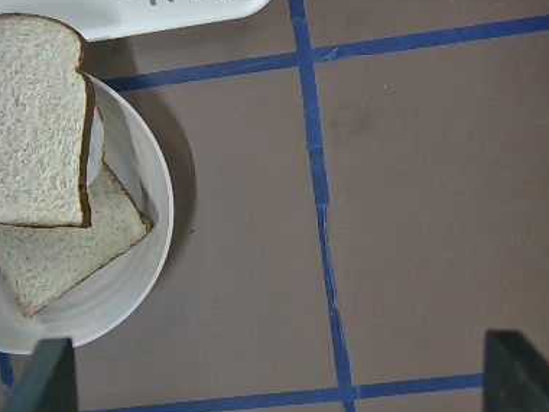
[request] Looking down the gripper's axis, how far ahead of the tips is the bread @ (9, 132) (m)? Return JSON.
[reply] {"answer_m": 0.270}
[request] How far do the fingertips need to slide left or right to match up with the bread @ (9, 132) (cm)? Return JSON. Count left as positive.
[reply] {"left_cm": 15.0}
